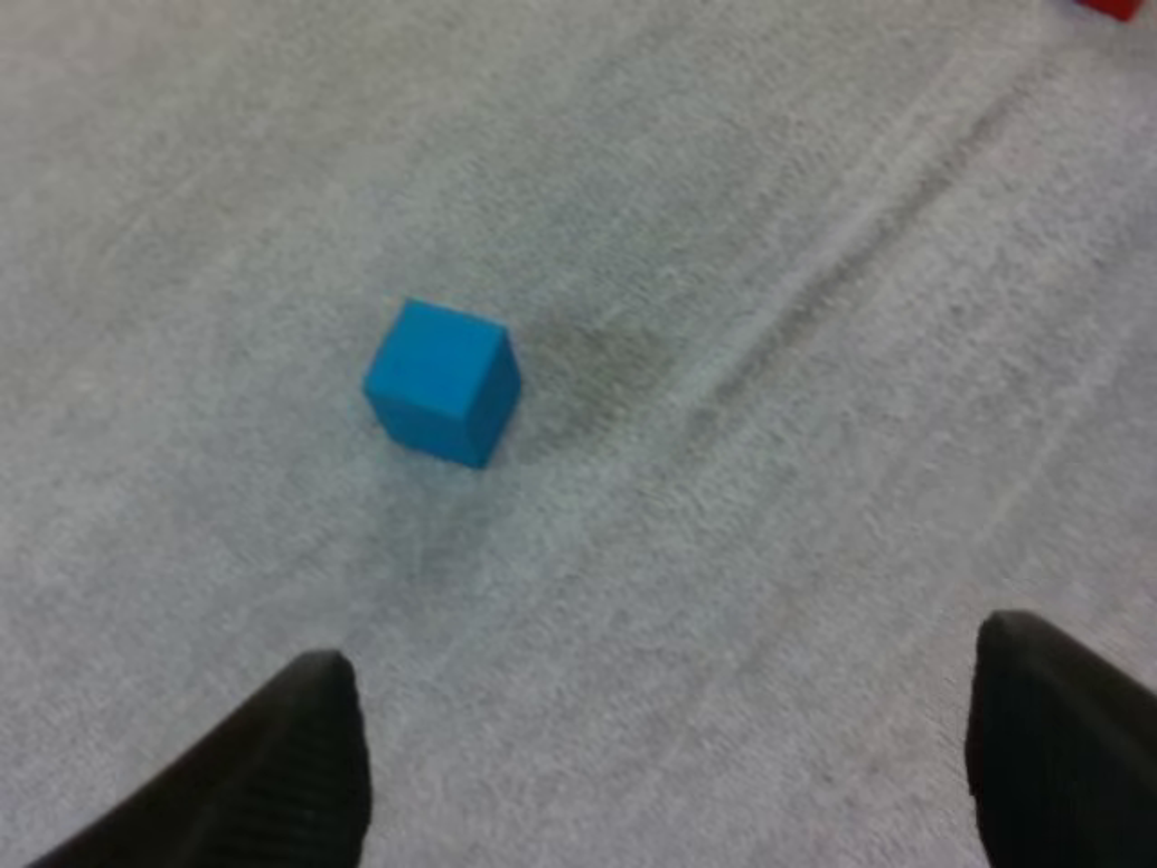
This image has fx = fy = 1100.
the blue cube - width (centimetres) = 4.9
estimated depth of the blue cube (centimetres) = 33.7
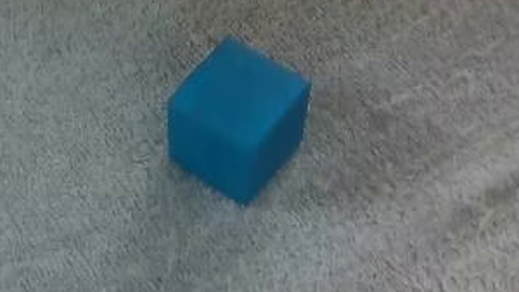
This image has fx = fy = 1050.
estimated depth of the blue cube (centimetres) = 35.2
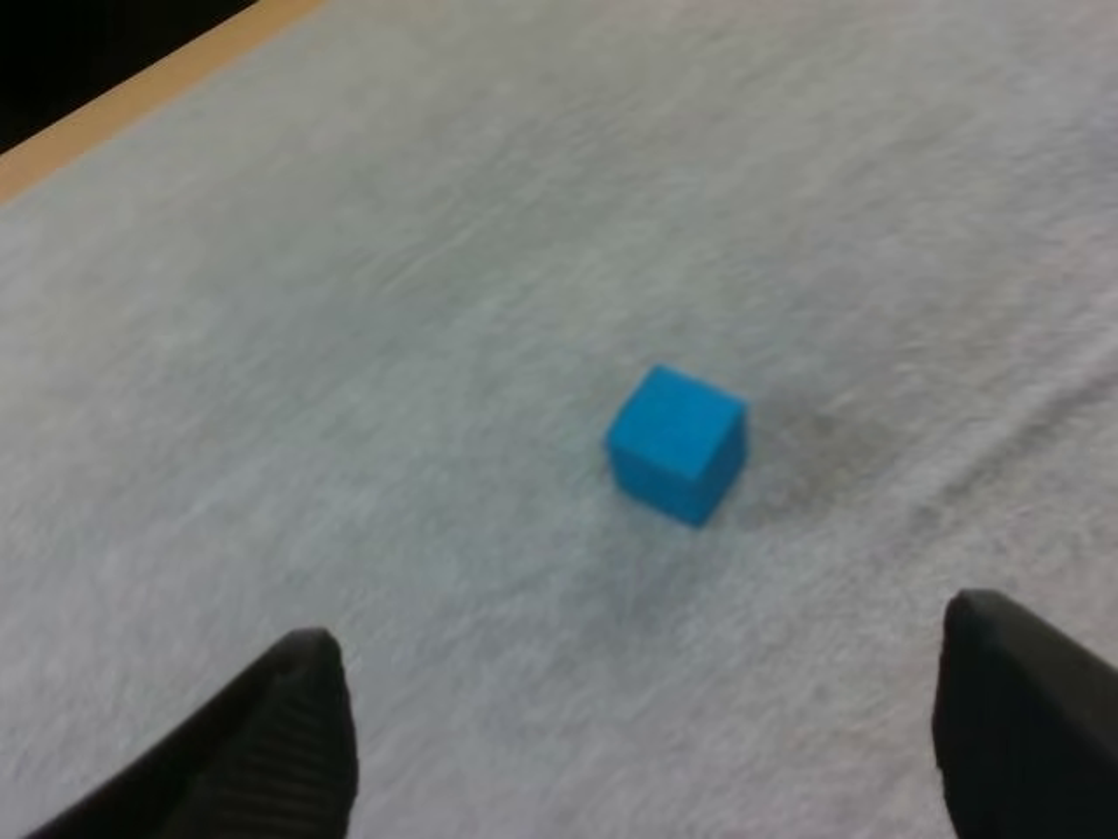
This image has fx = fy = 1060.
estimated depth of the blue cube (centimetres) = 34.6
